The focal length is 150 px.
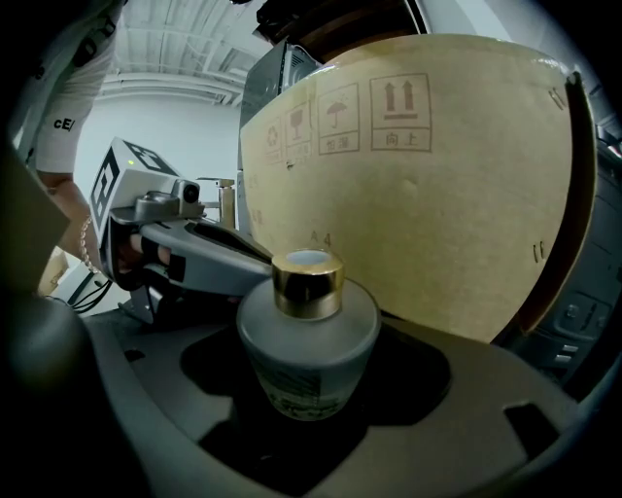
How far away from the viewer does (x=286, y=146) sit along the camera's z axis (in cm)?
18.1

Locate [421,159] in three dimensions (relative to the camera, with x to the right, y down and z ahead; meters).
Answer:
(0.086, -0.068, 0.089)

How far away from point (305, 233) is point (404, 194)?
5.46 inches

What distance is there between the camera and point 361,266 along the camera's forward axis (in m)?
0.164

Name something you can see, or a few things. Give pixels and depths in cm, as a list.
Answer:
- gold cap (308, 287): 6.5 cm

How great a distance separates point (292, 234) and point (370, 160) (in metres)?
0.160

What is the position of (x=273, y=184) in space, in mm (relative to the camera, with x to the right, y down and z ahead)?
(-63, -103, 232)

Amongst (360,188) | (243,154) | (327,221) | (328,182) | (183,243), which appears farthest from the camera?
(243,154)

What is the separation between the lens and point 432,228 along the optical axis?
0.101 meters

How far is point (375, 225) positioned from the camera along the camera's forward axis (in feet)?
0.445

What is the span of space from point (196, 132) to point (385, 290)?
281.7 centimetres

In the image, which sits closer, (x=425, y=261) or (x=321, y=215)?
(x=425, y=261)

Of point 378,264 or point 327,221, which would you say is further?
point 327,221

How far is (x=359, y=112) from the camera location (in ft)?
0.338

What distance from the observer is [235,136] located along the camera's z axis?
76.09 inches

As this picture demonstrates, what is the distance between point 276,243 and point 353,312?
0.230 metres

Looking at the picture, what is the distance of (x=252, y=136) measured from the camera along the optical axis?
24.3 centimetres

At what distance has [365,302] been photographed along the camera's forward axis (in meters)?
0.091
